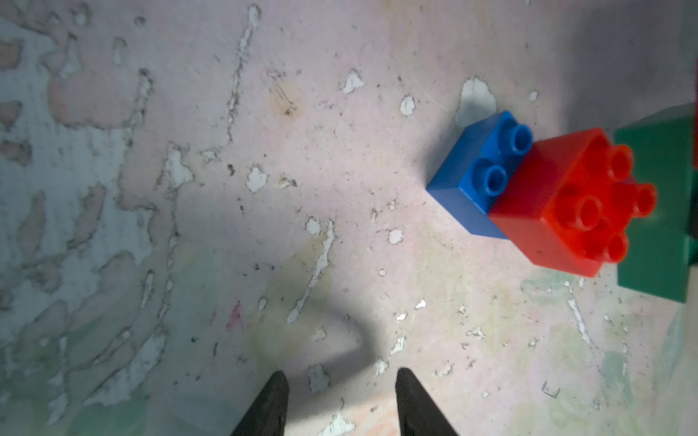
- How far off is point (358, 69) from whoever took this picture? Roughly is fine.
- 0.09 metres
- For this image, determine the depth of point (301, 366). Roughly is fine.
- 0.10 metres
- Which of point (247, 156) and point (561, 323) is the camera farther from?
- Point (561, 323)
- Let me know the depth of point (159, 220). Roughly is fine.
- 0.08 metres
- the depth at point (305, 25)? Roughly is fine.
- 0.08 metres
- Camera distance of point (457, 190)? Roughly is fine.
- 0.08 metres
